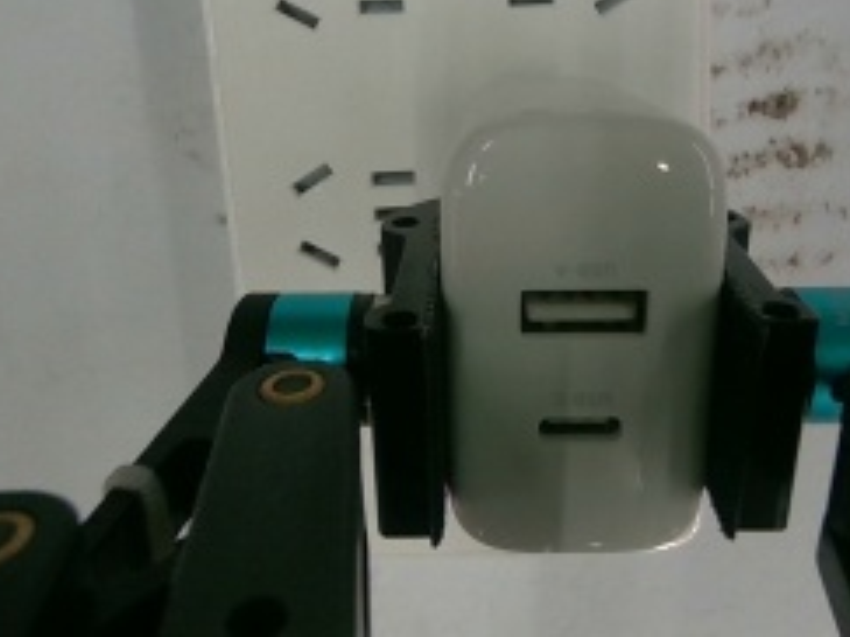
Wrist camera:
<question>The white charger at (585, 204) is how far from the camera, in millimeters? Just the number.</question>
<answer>82</answer>
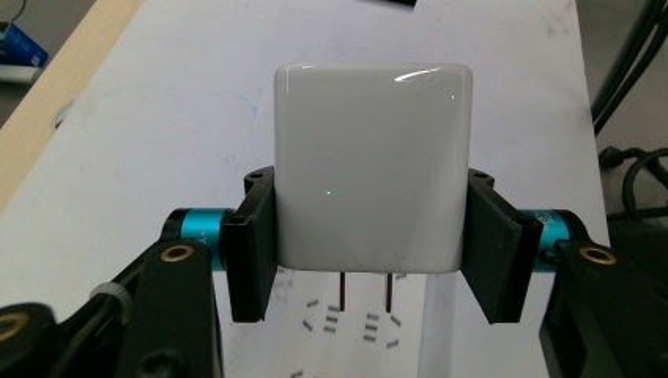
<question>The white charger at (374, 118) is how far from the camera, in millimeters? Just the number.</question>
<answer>78</answer>
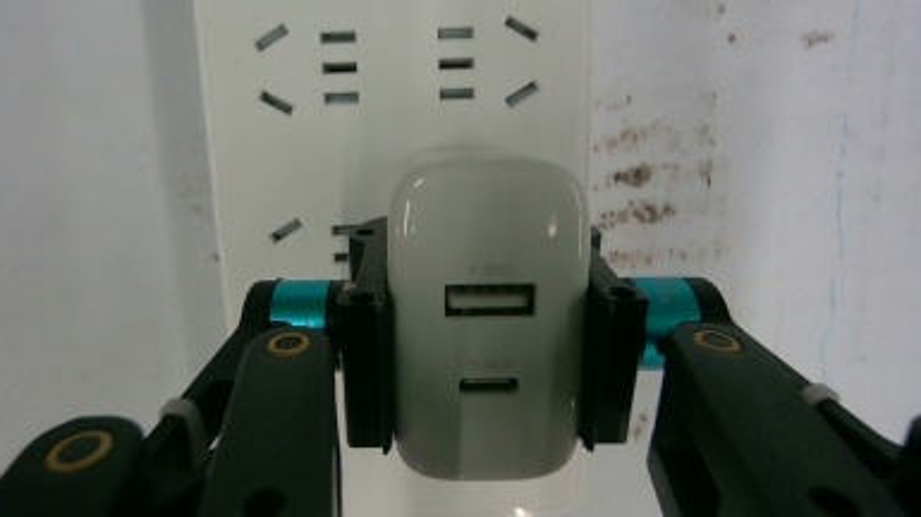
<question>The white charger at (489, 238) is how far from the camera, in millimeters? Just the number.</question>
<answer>81</answer>
